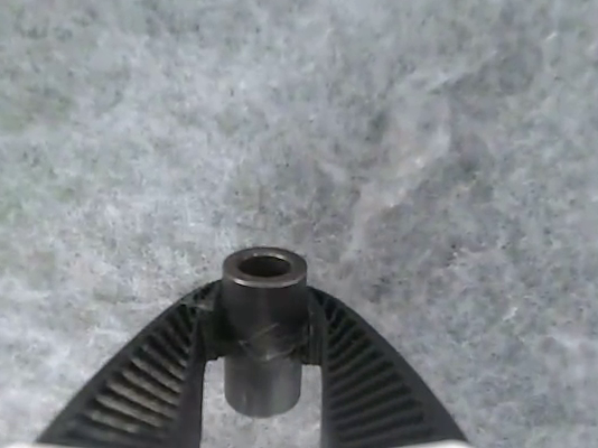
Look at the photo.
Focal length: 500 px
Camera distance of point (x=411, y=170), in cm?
Roughly 13.1 centimeters.
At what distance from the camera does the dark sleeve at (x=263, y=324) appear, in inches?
Roughly 4.3 inches.
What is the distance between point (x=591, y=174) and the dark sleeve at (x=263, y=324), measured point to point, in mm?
Roughly 93 millimeters.
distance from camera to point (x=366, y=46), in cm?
Roughly 12.6 centimeters.
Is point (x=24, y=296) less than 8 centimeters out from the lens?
Nope.
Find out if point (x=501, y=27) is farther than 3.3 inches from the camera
Yep.
